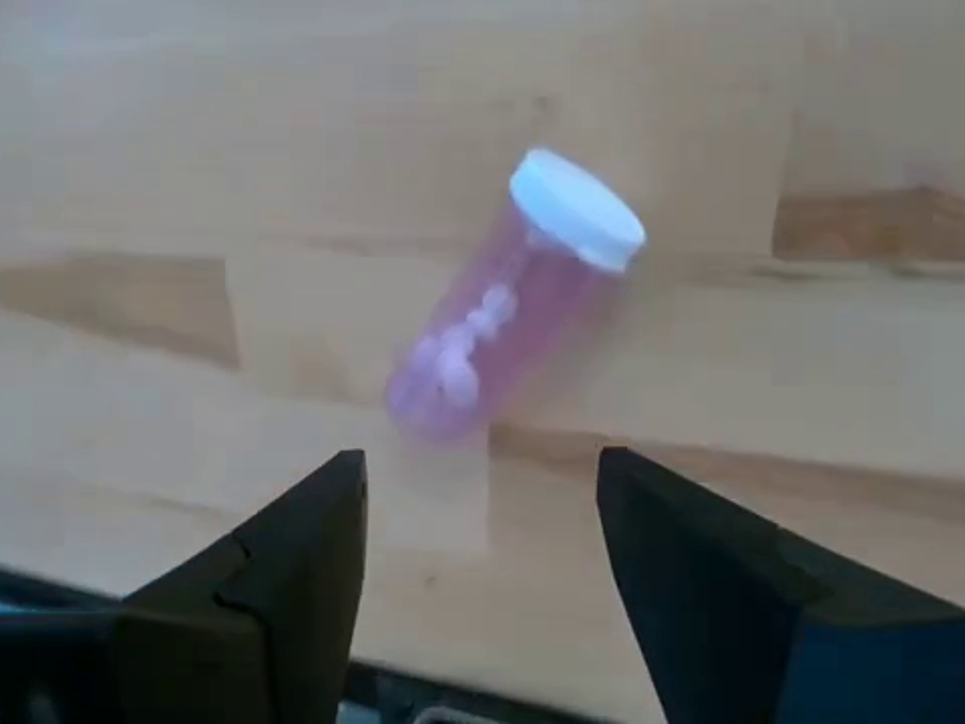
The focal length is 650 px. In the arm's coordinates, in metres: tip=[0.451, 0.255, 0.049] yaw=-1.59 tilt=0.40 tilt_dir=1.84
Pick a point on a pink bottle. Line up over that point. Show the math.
Pink bottle: at (503, 302)
Spot straight below the gripper: (555, 355)
Gap right in the image ≈ -0.012 m
Gap up in the image ≈ 0.012 m
Image right, in the arm's axes = (cos(yaw), sin(yaw)) = (cos(-1.59), sin(-1.59)) = (-0.019, -1.000)
Image up, in the arm's axes = (-sin(yaw), cos(yaw)) = (1.000, -0.019)
Move = gap right × image right + gap up × image up = -0.012 × (-0.019, -1.000) + 0.012 × (1.000, -0.019) = (0.012, 0.012) m
Goal = tip + move = (0.451, 0.255) + (0.012, 0.012) = (0.463, 0.267) m
Distance to move = √(0.012² + 0.012²) = 0.017 m
Lined up already (within 0.02 m)? 0.017 < 0.02, so yes
